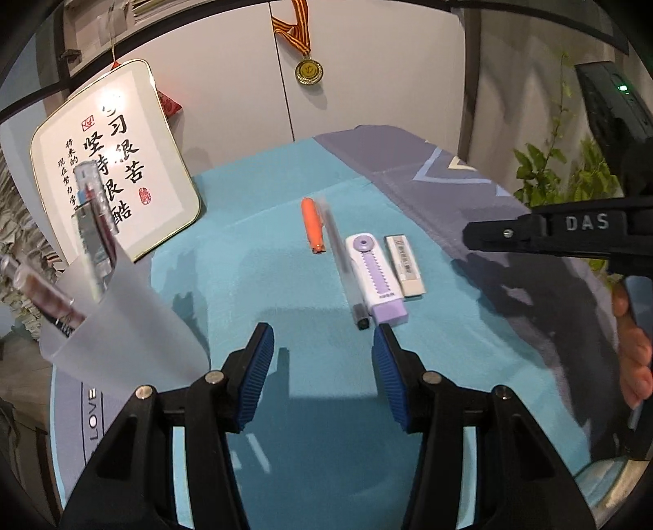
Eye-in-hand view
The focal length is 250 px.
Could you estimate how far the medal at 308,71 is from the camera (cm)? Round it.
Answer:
42 centimeters
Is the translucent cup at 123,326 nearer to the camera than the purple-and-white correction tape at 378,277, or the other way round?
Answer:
the translucent cup
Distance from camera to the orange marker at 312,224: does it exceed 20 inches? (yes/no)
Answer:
no
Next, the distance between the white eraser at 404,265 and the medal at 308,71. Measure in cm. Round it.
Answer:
50 centimeters
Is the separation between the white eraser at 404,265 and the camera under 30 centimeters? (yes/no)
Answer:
yes
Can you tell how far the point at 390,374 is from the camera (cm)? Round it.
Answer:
9 centimeters
